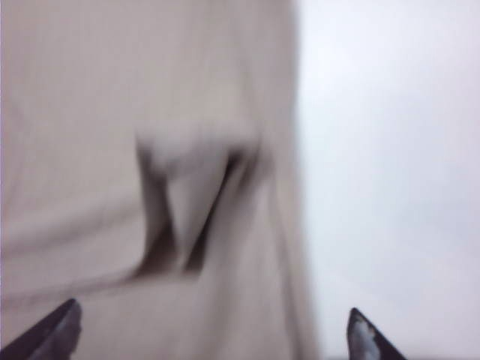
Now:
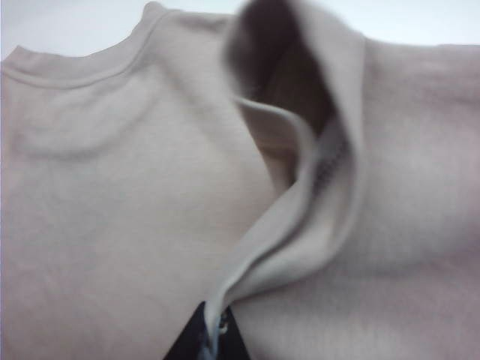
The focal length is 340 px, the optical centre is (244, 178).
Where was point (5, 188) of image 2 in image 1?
out of view
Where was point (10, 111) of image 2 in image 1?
out of view
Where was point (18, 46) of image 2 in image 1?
out of view
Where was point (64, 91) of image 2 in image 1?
out of view
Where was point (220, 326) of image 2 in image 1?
on the gripper
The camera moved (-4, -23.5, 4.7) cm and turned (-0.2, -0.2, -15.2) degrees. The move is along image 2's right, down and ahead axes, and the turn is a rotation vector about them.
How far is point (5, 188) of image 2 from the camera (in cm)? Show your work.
Match in image 1: out of view, so can't triangulate
Depth by eye ≈ 28.6 cm
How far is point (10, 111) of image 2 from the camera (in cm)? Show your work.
Match in image 1: out of view, so can't triangulate
Depth by eye ≈ 29.2 cm
